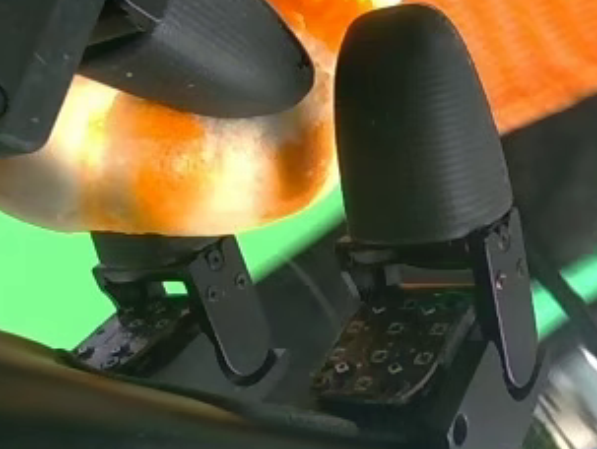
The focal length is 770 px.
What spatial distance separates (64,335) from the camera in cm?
52.3

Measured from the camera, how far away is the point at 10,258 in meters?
0.429

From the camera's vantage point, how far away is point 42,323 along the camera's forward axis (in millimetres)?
498

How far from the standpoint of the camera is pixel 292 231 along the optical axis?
579 millimetres
